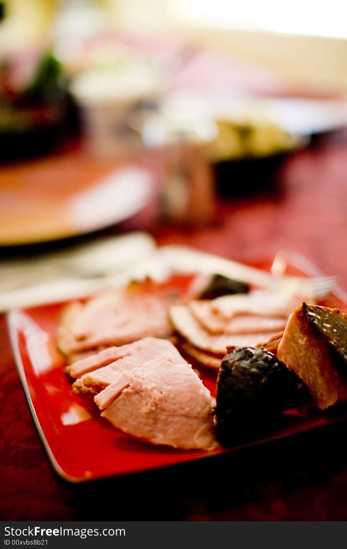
(1) Tell me how far into the scene the surface at <256, 221> sits, measured from the camera. Report lengths in inches.
Solution: 37.0 in.
(2) distance camera the charred edge of meat near <253, 394>
Report lengths in inches.
Solution: 20.3 in.
(3) What distance is the pink meat slice near <161, 405> from the camera at in inches?
Solution: 21.3 in.
(4) Work out how much farther the blurred bowl near <249, 156> lies from the camera than the white fork near <246, 271> does. Report lengths in inches.
Solution: 9.2 in.
(5) camera to the surface at <114, 74> distance pls
Report lengths in inches.
Solution: 48.0 in.
(6) What depth does the camera see the surface at <305, 400> at in inches?
Solution: 21.1 in.
(7) Can you tell how far the surface at <297, 190> is from the camera in inches?
Solution: 40.4 in.
